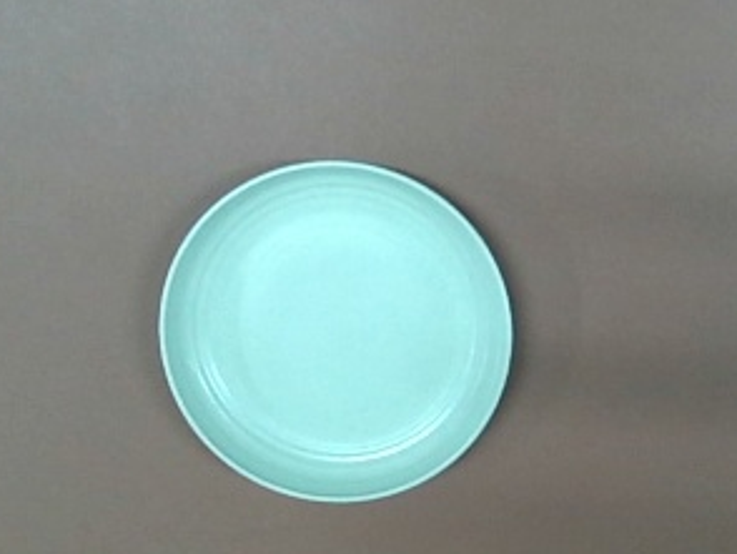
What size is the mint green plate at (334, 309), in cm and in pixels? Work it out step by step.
Physical size ≈ 19.7 cm
Edges: (161, 330), (510, 330)
Size in the image = 510 - 161 = 349 px
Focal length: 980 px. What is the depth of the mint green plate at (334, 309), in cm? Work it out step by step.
Depth = focal length · physical size / size in the image = 980 · 19.7 / 349 = 55.3 cm
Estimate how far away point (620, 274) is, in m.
0.570
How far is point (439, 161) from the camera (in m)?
0.553
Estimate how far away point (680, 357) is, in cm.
58.2
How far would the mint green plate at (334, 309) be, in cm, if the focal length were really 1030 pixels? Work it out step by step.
Depth = focal length · physical size / size in the image = 1030 · 19.7 / 349 = 58.1 cm
